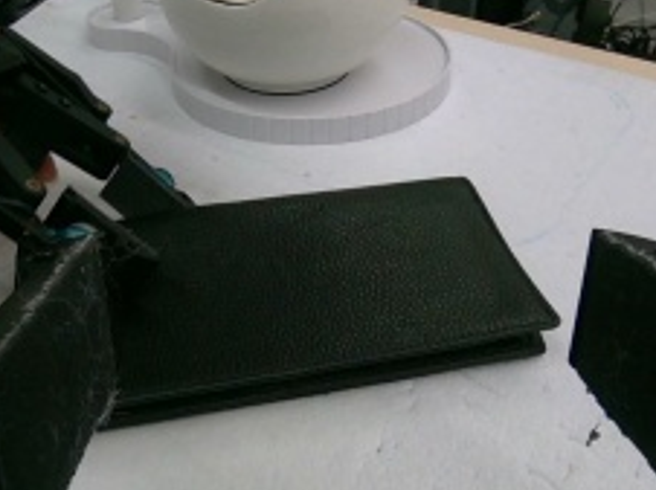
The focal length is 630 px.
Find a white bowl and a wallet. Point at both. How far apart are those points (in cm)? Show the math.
White bowl: at (280, 18), depth ≈ 28.7 cm
Wallet: at (314, 294), depth ≈ 22.4 cm
Offset across the image ≈ 12.8 cm
Depth offset = 28.7 - 22.4 = 6.3 cm
Straight-line distance = √(offset across the image² + depth offset²) = √(12.8² + 6.3²) = 14.3 cm
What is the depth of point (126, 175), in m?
0.259
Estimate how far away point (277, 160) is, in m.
0.319
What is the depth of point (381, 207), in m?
0.257
